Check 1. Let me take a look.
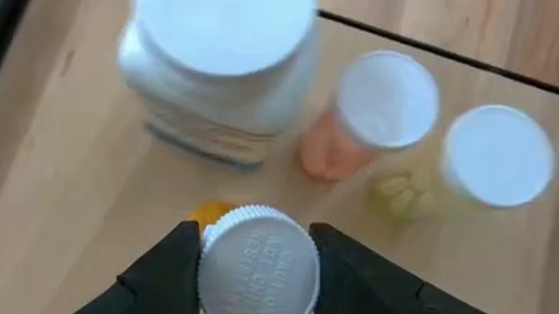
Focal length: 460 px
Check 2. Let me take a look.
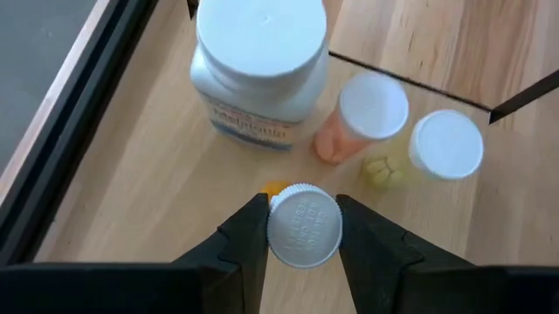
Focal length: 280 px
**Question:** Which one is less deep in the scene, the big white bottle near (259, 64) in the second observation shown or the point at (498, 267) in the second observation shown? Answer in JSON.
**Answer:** {"value": "point at (498, 267) in the second observation shown"}

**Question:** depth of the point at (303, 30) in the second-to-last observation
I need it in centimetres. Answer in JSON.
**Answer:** {"value_cm": 9.7}

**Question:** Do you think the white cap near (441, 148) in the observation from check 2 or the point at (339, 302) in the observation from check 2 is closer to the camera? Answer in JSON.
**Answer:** {"value": "white cap near (441, 148) in the observation from check 2"}

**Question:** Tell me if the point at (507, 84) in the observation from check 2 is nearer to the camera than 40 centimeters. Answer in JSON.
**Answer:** {"value": true}

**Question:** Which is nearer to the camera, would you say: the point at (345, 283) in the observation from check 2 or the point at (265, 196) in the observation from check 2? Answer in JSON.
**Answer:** {"value": "point at (265, 196) in the observation from check 2"}

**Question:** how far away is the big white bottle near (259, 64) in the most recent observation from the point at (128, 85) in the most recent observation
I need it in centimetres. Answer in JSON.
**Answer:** {"value_cm": 15.0}

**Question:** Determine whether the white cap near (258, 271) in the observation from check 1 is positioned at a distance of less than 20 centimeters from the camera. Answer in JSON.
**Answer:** {"value": true}

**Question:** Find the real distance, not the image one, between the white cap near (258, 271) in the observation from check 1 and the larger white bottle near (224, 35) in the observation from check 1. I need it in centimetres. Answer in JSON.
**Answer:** {"value_cm": 4.8}

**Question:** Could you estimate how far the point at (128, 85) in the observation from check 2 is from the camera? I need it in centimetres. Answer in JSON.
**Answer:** {"value_cm": 19.2}

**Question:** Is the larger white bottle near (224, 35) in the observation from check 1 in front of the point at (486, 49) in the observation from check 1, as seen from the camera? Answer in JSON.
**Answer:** {"value": true}

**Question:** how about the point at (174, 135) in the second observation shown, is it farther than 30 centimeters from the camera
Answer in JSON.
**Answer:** {"value": false}

